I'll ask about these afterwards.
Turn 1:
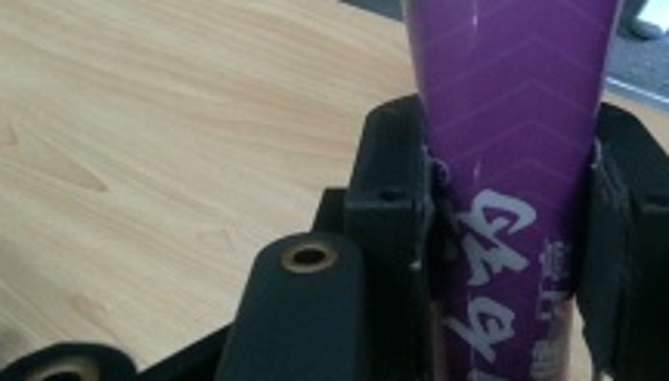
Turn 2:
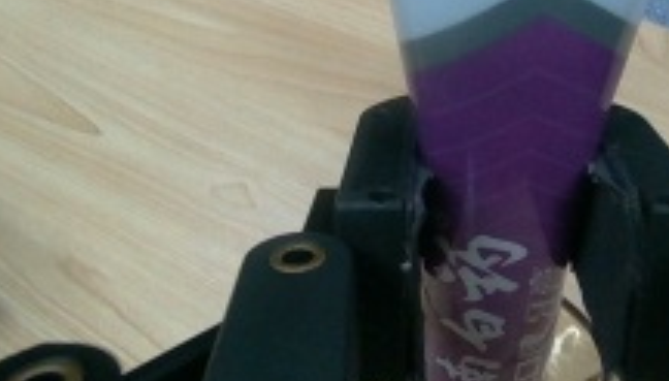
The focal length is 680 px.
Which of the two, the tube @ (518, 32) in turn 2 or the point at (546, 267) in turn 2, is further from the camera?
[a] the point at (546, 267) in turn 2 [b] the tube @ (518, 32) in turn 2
a
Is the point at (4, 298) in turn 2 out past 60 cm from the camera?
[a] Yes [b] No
b
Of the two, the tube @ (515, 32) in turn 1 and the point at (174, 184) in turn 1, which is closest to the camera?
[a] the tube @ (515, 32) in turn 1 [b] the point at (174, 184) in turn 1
a
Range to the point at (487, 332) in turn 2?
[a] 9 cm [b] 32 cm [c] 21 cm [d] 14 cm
a
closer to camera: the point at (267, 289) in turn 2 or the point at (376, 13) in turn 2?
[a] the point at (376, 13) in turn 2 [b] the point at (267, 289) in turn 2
b
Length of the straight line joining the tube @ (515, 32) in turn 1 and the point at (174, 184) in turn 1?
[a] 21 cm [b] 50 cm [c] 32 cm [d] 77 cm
c
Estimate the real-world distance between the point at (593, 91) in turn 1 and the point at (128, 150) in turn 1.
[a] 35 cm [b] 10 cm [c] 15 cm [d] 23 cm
a
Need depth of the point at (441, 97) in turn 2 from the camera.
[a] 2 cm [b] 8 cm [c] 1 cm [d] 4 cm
b
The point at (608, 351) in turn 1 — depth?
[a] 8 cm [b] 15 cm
a
